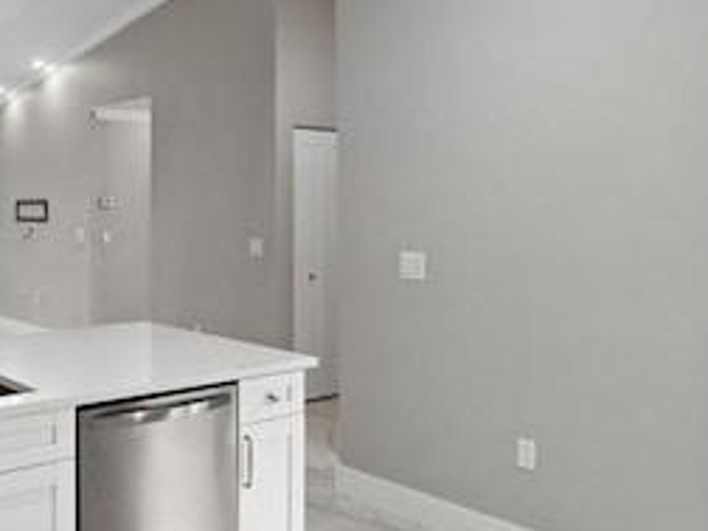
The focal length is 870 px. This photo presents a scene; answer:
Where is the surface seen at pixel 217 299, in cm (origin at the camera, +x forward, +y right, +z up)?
(592, -94, -23)

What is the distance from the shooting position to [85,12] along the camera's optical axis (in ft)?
21.5

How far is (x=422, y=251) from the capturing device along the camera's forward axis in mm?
3900

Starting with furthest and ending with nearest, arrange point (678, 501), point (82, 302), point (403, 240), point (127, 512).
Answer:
point (82, 302), point (403, 240), point (678, 501), point (127, 512)

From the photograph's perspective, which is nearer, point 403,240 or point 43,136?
point 403,240

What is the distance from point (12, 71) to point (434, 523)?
6.06 m

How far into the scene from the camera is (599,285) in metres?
3.47

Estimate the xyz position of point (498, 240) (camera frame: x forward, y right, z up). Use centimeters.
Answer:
(369, 54, 11)

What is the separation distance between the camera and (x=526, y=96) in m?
3.58

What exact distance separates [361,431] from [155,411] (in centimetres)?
182

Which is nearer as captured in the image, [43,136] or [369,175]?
[369,175]

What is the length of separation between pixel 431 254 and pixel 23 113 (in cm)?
598

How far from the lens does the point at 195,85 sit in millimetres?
6072

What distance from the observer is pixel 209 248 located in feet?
19.5

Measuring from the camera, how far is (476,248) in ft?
12.3

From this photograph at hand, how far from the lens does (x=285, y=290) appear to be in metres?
5.66

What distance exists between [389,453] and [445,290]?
0.80m

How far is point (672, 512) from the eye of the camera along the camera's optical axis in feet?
11.1

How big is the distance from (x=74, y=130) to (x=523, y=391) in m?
5.30

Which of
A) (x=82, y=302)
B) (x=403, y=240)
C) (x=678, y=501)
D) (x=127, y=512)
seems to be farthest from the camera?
(x=82, y=302)

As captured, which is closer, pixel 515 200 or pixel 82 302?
pixel 515 200

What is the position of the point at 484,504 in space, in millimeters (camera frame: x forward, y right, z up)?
(3807, 480, -943)

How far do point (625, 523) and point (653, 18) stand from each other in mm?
1779
